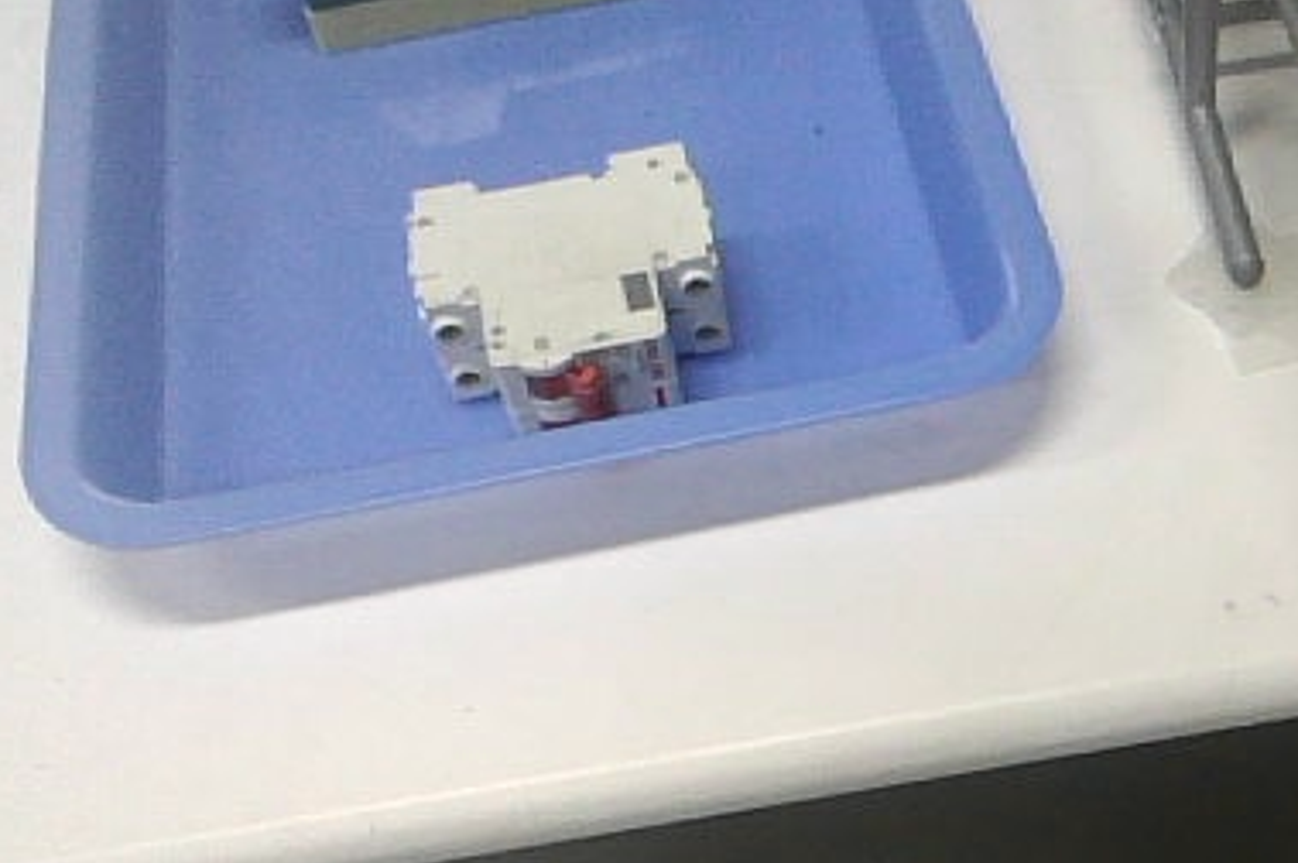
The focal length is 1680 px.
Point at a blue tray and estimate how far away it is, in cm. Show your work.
Pixel: (231, 368)
Endpoints: (39, 243), (1046, 243)
Apparent span = 1046 - 39 = 1007 px
Actual span ≈ 26.5 cm
Depth = focal length × actual span / apparent span = 1680 × 26.5 / 1007 = 44.2 cm
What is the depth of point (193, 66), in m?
0.520
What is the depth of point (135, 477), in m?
0.428
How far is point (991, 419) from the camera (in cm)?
44.2
